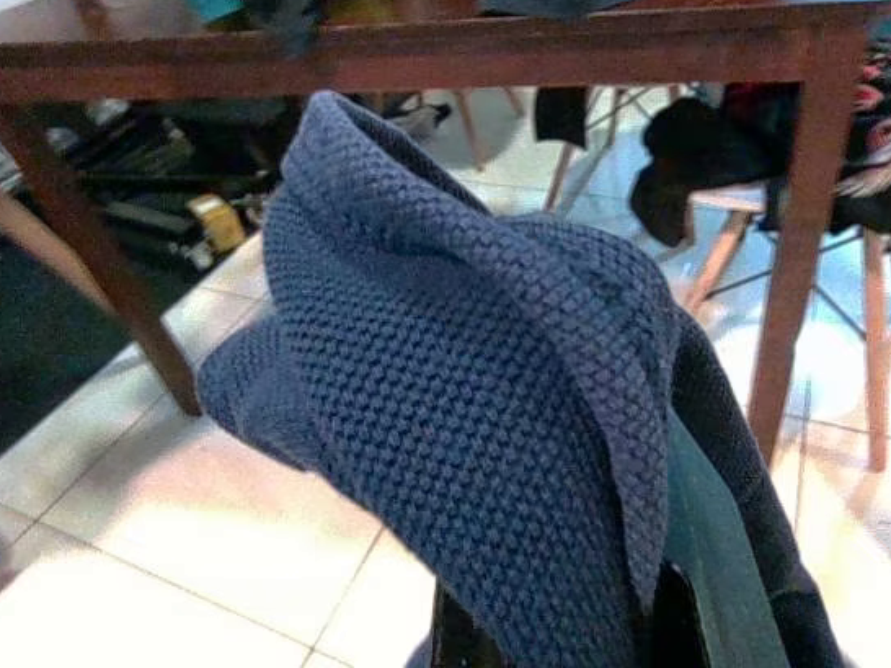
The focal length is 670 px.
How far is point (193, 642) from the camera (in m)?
0.880
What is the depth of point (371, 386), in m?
0.063
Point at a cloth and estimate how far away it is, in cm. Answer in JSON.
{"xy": [475, 373], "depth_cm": 6.1}
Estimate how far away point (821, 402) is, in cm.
102.7
